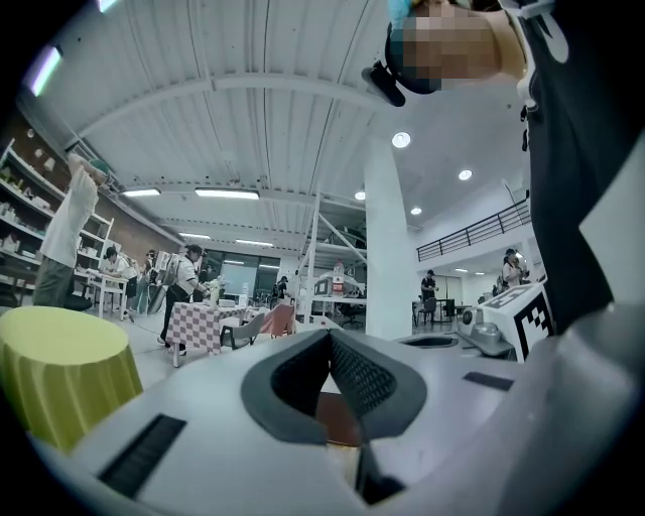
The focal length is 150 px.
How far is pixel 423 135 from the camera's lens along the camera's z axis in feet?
10.584

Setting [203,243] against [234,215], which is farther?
[203,243]

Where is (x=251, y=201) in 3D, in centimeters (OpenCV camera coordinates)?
(-167.5, -121.4, 311.7)

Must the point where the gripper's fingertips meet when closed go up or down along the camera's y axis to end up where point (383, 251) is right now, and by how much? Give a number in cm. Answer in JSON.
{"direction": "up", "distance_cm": 8.0}

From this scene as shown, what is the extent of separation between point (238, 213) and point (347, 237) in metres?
3.492

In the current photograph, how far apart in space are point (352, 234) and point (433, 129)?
14.957 feet

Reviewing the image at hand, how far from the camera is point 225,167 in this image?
2119 mm

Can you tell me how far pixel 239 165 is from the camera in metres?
2.110

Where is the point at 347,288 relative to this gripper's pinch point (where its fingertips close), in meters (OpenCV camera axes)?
(0.198, 0.276, 1.345)

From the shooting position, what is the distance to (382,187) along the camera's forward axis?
120.4 centimetres

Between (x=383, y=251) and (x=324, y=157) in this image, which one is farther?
(x=324, y=157)

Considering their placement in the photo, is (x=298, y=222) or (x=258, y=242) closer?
(x=298, y=222)

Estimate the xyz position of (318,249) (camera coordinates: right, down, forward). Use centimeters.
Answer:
(-6.2, -4.9, 132.5)

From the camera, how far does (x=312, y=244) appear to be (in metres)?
1.168

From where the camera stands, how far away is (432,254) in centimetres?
669.2

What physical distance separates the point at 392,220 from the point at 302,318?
1.779 m

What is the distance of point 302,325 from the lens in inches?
76.47

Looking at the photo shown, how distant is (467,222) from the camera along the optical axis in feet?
16.762

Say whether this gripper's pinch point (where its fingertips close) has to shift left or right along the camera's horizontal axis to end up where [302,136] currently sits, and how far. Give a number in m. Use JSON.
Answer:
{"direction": "left", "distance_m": 0.310}

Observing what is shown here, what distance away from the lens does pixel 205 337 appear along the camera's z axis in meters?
1.222

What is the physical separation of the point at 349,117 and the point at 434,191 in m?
5.974

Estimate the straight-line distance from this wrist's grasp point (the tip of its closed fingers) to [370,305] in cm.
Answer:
108.4

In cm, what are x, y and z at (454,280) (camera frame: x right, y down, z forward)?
(724.3, 145.9, 709.1)

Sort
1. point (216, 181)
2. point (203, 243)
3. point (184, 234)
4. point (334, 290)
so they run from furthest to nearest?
point (203, 243) → point (184, 234) → point (216, 181) → point (334, 290)

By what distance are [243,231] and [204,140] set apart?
311.7cm

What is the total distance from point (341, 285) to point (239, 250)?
5058 mm

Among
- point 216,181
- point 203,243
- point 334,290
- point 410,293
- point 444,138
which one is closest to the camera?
point 410,293
